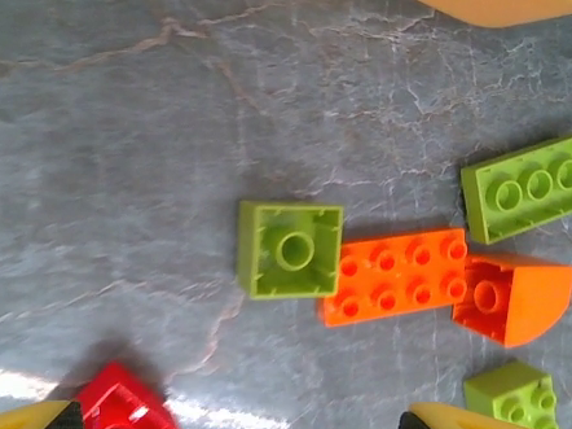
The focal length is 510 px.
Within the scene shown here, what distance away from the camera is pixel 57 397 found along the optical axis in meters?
0.172

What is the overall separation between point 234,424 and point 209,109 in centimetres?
12.2

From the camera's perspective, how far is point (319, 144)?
0.197 metres

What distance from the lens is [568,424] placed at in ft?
0.870

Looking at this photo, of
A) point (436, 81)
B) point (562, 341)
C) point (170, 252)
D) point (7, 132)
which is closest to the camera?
point (7, 132)

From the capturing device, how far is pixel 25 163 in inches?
6.29

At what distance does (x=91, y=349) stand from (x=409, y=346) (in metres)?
0.133

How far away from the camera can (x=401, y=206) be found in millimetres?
214

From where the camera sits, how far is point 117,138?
17.0 cm

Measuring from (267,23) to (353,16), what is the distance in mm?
35

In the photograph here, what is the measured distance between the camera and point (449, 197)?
0.729ft

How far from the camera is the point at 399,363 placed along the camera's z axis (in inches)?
8.79

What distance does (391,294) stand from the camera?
0.202m

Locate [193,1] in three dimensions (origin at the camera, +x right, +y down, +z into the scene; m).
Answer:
(-0.032, -0.073, 0.174)

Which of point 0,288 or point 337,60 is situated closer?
point 0,288

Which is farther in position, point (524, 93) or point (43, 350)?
point (524, 93)

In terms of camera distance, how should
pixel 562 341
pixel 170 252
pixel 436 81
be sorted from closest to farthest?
pixel 170 252
pixel 436 81
pixel 562 341

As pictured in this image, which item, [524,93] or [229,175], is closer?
[229,175]

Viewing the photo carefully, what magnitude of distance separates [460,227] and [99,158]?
151mm

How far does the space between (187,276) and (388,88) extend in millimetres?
107

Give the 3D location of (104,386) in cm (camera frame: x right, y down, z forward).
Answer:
(-6.0, 5.7, 16.0)

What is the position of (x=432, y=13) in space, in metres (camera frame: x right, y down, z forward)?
(0.057, -0.078, 0.209)

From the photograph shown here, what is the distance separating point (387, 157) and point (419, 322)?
0.073 metres
